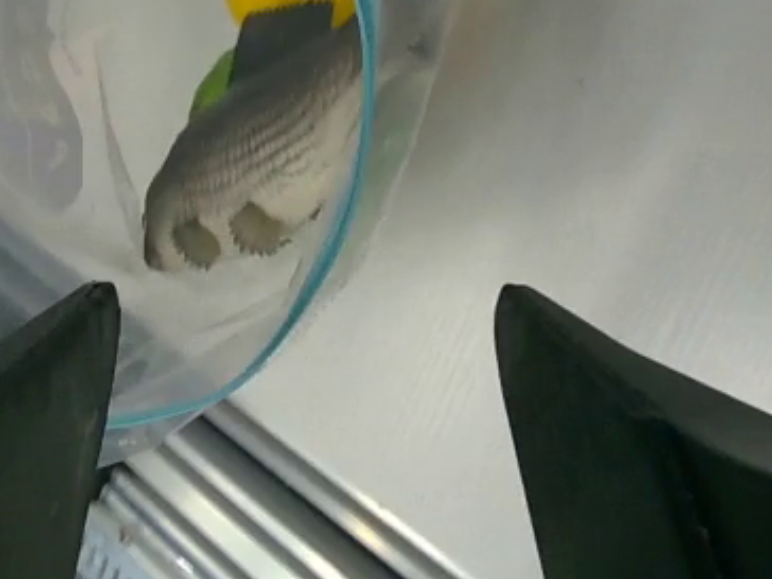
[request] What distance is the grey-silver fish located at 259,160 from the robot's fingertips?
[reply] 13.8 centimetres
